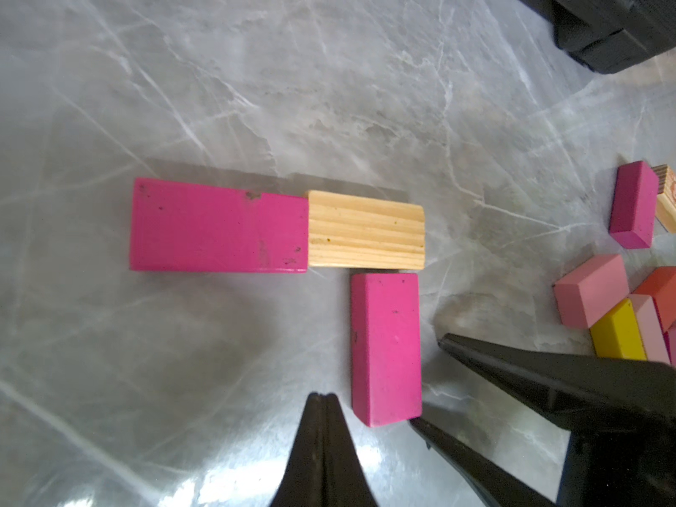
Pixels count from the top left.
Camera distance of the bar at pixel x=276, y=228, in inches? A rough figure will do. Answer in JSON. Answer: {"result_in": 4}
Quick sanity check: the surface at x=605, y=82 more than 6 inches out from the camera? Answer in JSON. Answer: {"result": true}
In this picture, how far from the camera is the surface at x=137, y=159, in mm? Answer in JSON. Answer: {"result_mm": 100}
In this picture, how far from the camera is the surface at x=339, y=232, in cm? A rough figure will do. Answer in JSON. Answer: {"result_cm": 12}
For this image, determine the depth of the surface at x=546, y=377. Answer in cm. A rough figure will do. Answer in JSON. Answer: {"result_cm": 12}
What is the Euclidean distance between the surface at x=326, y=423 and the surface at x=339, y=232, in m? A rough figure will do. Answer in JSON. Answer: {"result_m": 0.07}
